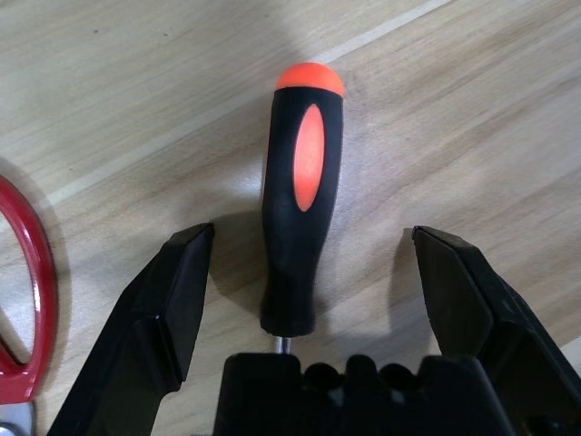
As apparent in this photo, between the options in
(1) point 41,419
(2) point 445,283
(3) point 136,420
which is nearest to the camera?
(3) point 136,420

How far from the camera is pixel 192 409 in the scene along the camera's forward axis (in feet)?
0.405

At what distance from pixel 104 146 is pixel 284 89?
0.217 ft

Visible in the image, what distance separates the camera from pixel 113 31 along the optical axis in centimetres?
12.4

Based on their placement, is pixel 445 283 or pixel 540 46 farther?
pixel 540 46

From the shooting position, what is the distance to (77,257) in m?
0.122

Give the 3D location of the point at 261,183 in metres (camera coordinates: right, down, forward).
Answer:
(-0.009, -0.013, 0.127)

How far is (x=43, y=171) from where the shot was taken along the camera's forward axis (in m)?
0.122

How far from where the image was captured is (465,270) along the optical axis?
0.089 m

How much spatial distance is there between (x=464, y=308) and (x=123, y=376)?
0.079 m

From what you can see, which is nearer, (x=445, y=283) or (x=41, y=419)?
(x=445, y=283)

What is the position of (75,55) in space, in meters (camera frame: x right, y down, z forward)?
(-0.074, -0.057, 0.124)

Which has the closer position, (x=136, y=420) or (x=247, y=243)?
(x=136, y=420)

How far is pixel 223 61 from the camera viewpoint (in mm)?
126

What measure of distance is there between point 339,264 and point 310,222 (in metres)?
0.028

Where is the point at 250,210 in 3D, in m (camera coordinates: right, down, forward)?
(-0.013, -0.003, 0.126)

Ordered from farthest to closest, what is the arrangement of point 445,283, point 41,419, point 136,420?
point 41,419 > point 445,283 > point 136,420

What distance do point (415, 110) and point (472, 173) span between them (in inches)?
1.24

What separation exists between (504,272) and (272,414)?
4.41 inches

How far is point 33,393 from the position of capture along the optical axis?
0.119m

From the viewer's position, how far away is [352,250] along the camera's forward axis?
127mm

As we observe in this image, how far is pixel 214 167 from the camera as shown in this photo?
0.126 meters

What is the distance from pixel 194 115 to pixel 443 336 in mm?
106
